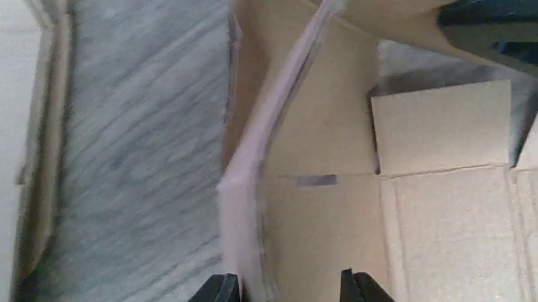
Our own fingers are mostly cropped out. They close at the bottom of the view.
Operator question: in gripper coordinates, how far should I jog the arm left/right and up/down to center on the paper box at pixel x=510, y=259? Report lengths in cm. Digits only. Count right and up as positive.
(9.7, -5.5)
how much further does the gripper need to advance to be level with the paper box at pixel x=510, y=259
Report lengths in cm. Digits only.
7.8
